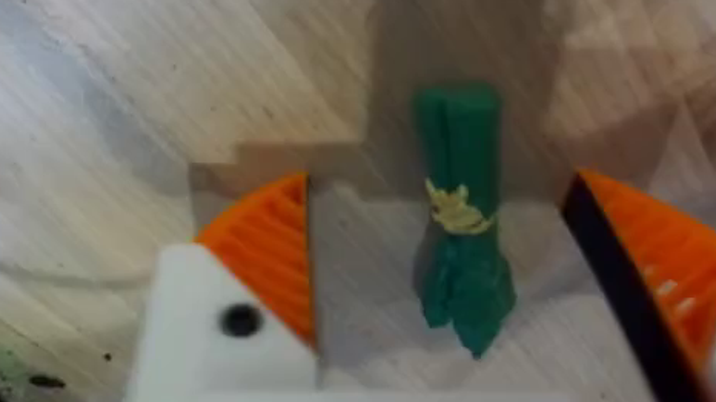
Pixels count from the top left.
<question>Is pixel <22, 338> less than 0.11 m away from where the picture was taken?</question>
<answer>no</answer>
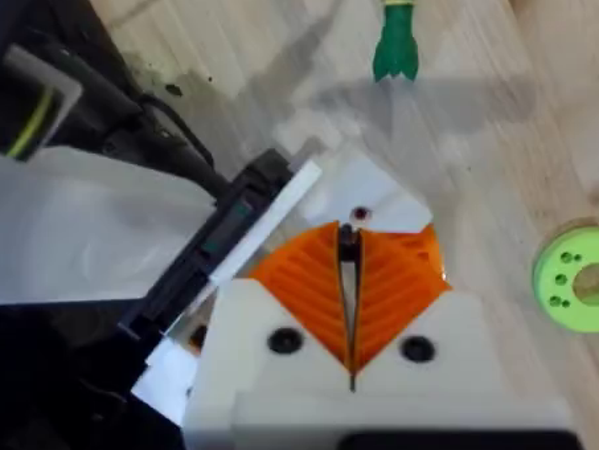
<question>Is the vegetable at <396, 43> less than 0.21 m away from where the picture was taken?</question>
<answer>no</answer>
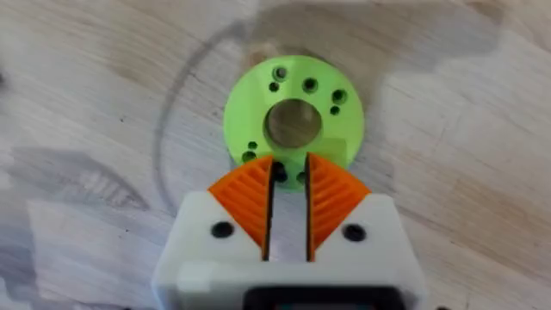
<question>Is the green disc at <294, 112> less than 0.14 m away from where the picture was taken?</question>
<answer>no</answer>
